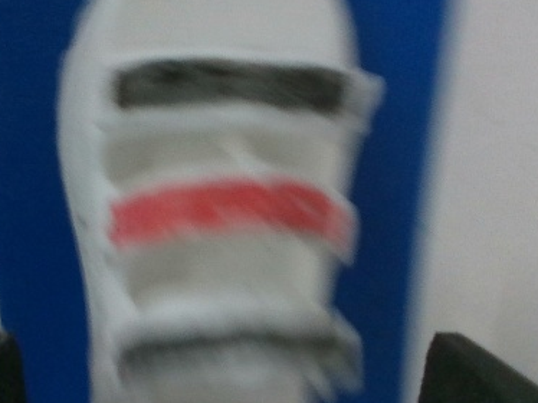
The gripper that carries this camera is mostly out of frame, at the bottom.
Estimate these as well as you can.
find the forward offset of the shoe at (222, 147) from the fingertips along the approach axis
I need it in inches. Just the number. 1.2
